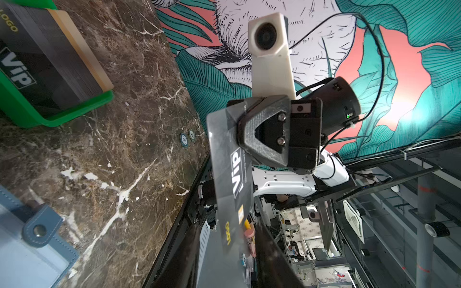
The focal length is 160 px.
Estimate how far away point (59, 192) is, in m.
0.171
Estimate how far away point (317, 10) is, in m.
0.529
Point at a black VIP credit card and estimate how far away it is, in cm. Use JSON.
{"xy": [231, 161], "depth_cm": 10.1}
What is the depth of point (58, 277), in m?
0.148
